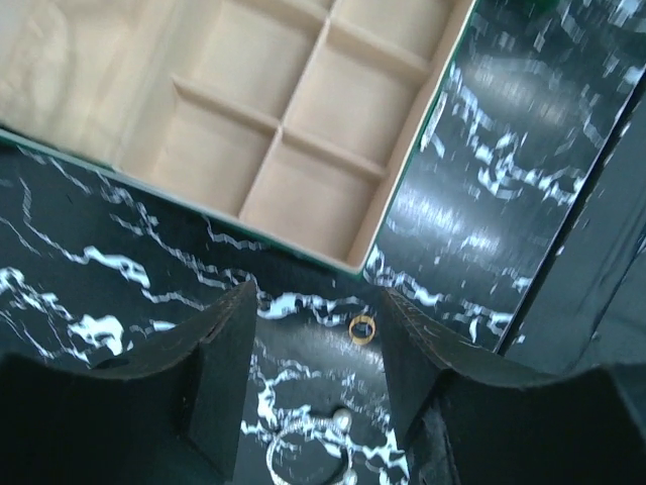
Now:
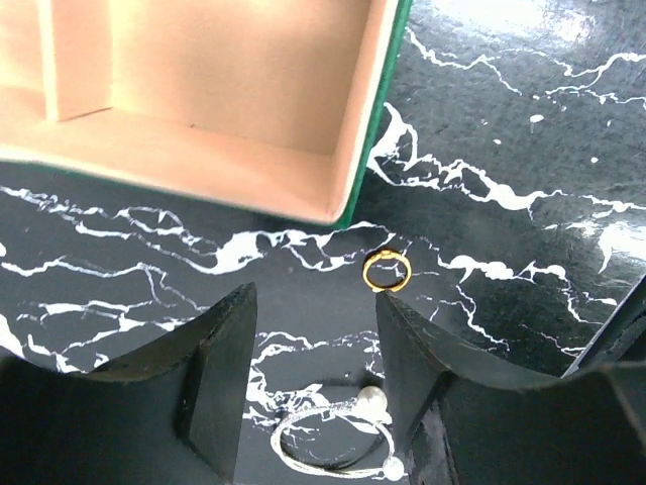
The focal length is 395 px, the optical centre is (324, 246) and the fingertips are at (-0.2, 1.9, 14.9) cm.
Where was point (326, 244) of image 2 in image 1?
[331, 309]
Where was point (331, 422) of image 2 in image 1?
[310, 443]
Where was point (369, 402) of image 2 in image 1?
[341, 422]
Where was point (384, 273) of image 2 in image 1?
[359, 331]
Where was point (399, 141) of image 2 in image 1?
[375, 259]
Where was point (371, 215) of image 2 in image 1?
[358, 294]
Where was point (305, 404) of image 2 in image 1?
[296, 422]
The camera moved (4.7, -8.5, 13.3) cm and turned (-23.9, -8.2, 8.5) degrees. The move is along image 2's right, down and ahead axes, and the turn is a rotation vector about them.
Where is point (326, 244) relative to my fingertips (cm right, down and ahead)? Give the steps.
In image 1: (331, 309)
Lens distortion: small
With the camera's turn undone = (331, 309) rotated by (23.9, 8.2, -8.5) degrees = (386, 135)
Shift in y = 135 - 244 = -109 px
Pixels from centre = 135 - 246 = -111 px
Depth = (focal length * move down - pixels from centre * move ahead) / shift = (395 * (-8.5) - (-111) * 13.3) / (-109) = (-3357.5 - (-1476.3)) / (-109) = -1881.2 / (-109) = 17.3 cm
Right of the camera = (x - centre x) * depth / focal length = (326 - 324) * 17.3 / 395 = 0.1 cm
Down from the camera = (y - centre y) * depth / focal length = (244 - 246) * 17.3 / 395 = -0.1 cm
Offset = (right, down, depth) - fingertips = (0.1, -0.1, 17.3) - (-0.2, 1.9, 14.9) = (0.3, -2.0, 2.4) cm
Between the fingers? no
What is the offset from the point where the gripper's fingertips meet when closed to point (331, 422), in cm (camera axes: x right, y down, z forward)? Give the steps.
In image 1: (310, 443)
Lens distortion: small
With the camera's turn undone = (310, 443) rotated by (23.9, 8.2, -8.5) degrees = (381, 261)
Shift in y = 261 - 422 = -161 px
Pixels from centre = 261 - 246 = 15 px
Depth = (focal length * move down - pixels from centre * move ahead) / shift = (395 * (-8.5) - 15 * 13.3) / (-161) = (-3357.5 - 199.5) / (-161) = -3557 / (-161) = 22.1 cm
Right of the camera ~ 0.4 cm
Down from the camera ~ 10.0 cm
Offset = (right, down, depth) - fingertips = (0.4, 10.0, 22.1) - (-0.2, 1.9, 14.9) = (0.6, 8.1, 7.2) cm
Between the fingers? no
